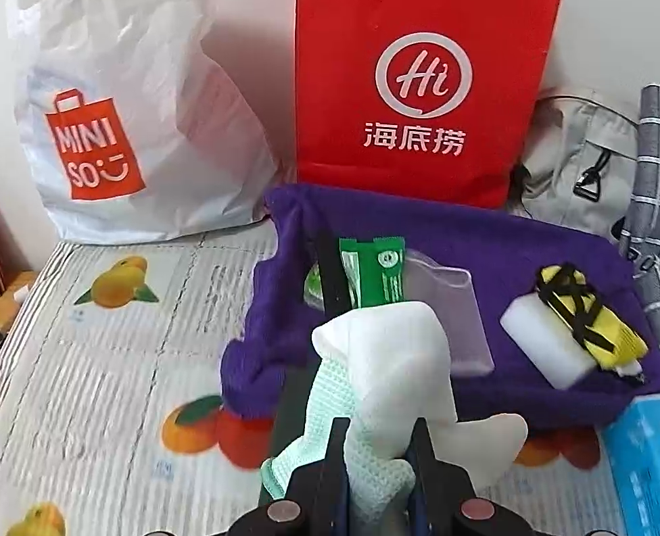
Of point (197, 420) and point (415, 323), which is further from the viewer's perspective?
point (197, 420)

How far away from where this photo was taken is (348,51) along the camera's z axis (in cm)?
32.7

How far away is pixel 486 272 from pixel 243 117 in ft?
0.884

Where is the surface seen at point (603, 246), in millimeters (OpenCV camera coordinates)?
(288, -32, 374)

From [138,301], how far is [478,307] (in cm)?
29.9

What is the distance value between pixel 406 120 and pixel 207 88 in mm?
180

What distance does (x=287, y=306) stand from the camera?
0.310 m

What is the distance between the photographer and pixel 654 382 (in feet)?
0.808

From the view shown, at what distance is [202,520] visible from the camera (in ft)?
0.710

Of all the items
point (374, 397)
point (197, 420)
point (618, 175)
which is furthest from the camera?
point (618, 175)

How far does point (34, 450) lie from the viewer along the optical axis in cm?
23.6

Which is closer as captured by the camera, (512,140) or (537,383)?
(537,383)

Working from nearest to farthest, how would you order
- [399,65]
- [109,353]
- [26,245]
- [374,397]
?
1. [374,397]
2. [109,353]
3. [399,65]
4. [26,245]

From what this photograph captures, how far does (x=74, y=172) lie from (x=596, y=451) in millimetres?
488

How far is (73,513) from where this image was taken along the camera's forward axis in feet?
0.682

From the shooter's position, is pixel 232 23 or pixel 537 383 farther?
pixel 232 23

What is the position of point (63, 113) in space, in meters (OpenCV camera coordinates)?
(-0.215, -0.130, 0.267)

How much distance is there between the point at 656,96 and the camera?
30.0cm

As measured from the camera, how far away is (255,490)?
0.233 metres

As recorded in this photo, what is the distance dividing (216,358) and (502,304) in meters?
0.248

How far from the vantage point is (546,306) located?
0.299 metres

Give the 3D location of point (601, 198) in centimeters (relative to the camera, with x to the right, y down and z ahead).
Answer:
(29.6, -8.8, 38.8)

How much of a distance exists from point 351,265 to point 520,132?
0.219 m
